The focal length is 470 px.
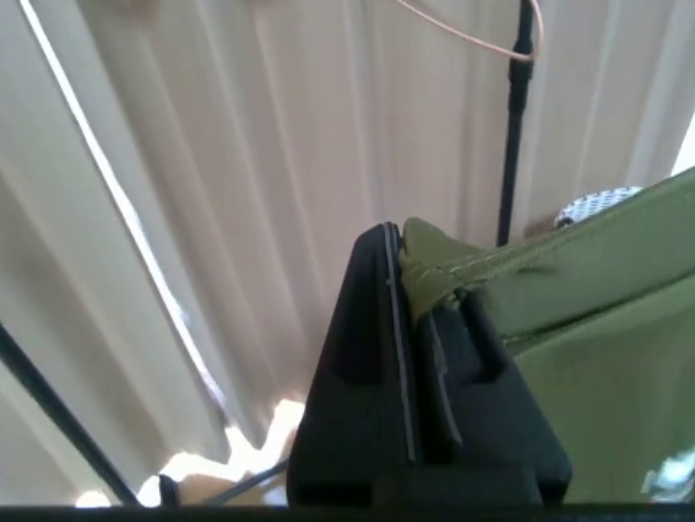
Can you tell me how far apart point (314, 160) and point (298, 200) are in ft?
0.264

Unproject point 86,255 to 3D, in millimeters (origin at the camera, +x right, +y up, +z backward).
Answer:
(-405, 8, -743)

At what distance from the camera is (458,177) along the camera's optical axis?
97.9 cm

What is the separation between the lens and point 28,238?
708 millimetres

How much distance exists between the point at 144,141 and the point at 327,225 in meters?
0.352

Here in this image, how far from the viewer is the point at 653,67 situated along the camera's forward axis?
102.4 cm

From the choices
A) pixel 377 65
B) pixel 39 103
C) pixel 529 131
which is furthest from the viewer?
pixel 529 131

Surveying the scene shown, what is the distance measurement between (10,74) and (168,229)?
0.893 feet

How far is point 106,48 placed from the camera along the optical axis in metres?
0.594

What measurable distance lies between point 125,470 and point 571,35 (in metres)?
1.258

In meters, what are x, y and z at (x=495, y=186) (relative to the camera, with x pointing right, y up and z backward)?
(0.326, 0.166, -1.030)

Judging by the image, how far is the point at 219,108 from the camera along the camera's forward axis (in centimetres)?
68.7

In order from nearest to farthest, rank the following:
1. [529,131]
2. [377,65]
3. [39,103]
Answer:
[39,103] → [377,65] → [529,131]

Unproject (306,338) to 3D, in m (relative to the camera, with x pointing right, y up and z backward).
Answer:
(-0.090, -0.168, -1.038)

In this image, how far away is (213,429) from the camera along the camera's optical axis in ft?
3.423

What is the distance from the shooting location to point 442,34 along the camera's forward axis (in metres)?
0.790

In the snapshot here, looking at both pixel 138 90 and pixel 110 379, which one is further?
pixel 110 379

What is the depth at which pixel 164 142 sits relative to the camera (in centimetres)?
72.0

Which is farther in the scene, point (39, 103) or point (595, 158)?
point (595, 158)

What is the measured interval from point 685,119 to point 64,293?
1462 mm

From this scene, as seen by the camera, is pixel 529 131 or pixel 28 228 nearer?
pixel 28 228

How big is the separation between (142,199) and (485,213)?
0.716 meters

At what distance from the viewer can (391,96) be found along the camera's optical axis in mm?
817
